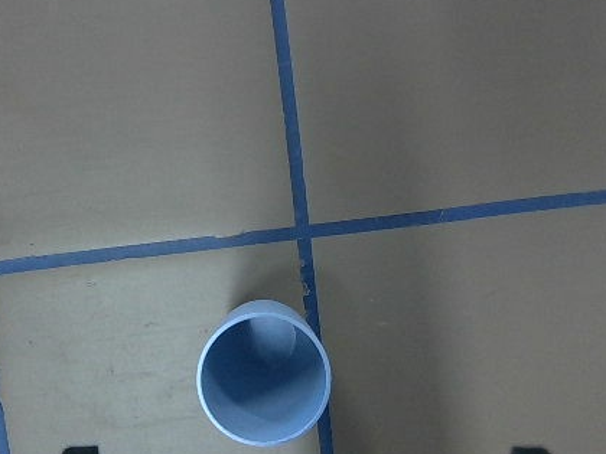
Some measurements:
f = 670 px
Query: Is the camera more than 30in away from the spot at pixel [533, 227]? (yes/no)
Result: No.
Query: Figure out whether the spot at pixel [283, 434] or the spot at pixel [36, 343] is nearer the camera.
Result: spot at pixel [283, 434]
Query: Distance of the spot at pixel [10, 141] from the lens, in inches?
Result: 18.4
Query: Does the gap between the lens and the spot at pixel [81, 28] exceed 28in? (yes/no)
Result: No.
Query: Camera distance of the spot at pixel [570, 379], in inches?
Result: 20.0
